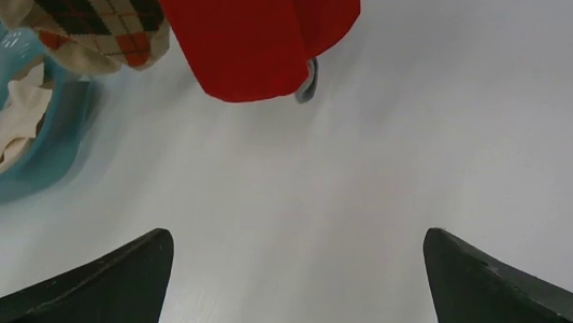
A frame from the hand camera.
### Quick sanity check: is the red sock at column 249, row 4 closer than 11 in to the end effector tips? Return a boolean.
true

